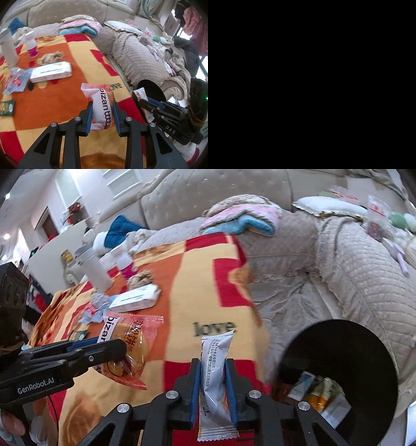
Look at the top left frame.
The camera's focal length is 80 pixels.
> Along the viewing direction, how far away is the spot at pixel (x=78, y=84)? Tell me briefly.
The spot at pixel (x=78, y=84) is at a depth of 204 millimetres.
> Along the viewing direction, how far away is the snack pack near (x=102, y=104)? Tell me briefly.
The snack pack near (x=102, y=104) is at a depth of 105 millimetres.
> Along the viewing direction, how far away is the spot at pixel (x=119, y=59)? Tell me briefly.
The spot at pixel (x=119, y=59) is at a depth of 1038 millimetres.
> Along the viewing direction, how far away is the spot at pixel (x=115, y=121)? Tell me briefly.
The spot at pixel (x=115, y=121) is at a depth of 89 millimetres.
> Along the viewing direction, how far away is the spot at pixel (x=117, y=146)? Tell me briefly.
The spot at pixel (x=117, y=146) is at a depth of 135 millimetres.
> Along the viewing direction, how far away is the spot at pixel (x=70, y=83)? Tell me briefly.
The spot at pixel (x=70, y=83) is at a depth of 199 millimetres.
